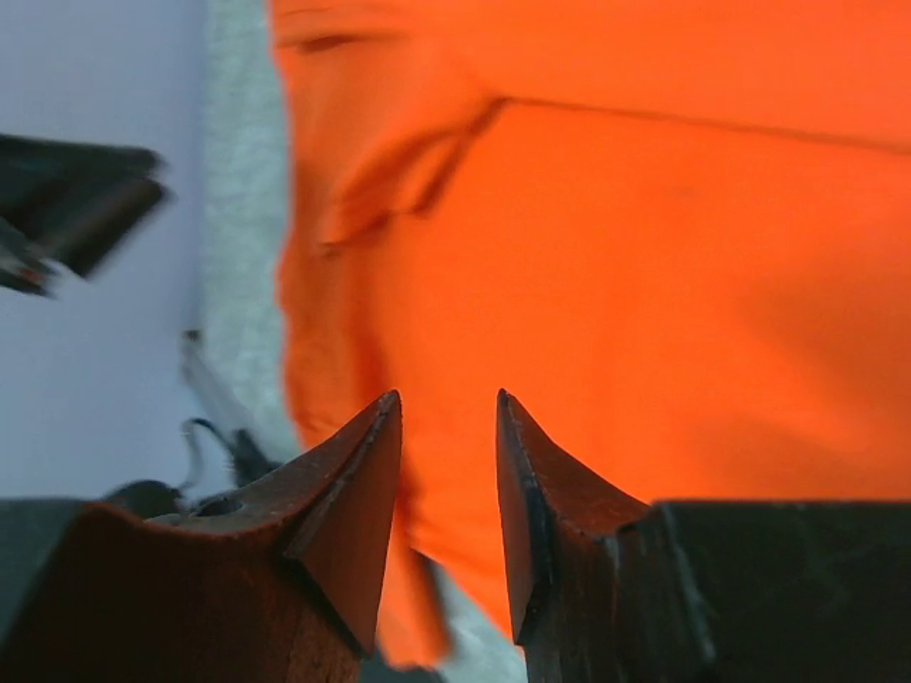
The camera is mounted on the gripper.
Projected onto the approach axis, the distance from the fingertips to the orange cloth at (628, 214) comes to 9.0cm.
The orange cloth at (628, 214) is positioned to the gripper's right.
